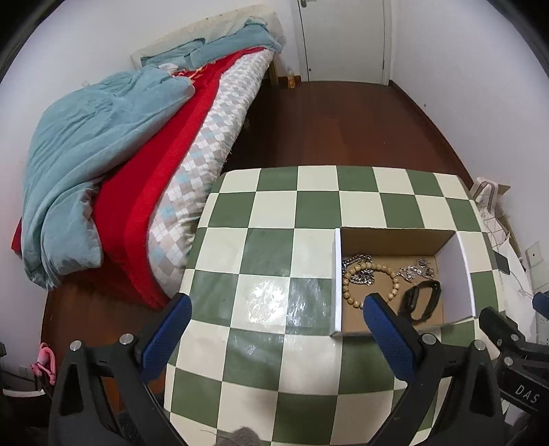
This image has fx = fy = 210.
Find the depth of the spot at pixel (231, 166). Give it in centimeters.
about 109.8 centimeters
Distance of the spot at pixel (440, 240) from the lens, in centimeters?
about 22.6 centimeters
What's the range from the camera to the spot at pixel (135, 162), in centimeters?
about 42.8 centimeters
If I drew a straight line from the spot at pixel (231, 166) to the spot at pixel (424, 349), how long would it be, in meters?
about 1.160 meters
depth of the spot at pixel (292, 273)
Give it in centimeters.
about 28.6 centimeters
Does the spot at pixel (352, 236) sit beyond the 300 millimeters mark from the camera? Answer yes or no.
no
